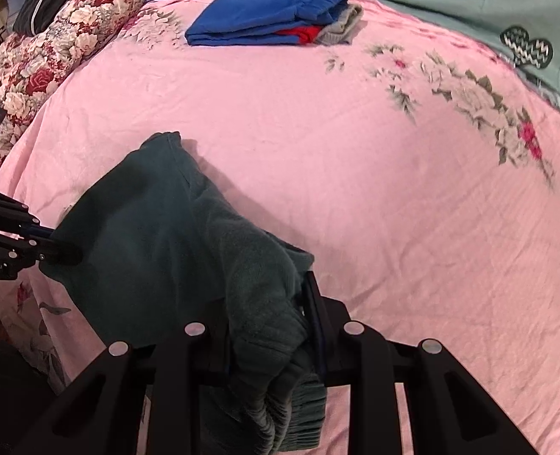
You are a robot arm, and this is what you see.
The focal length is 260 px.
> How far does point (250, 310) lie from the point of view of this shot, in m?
It's roughly 0.082 m from the lens.
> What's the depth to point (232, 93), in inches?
I'd say 10.9 in.
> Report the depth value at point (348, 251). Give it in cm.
It's about 19.5 cm away.
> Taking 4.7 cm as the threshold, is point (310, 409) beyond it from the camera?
yes
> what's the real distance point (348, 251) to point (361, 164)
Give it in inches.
They're about 3.4 in apart.
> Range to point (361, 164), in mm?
Roughly 227 mm from the viewpoint.
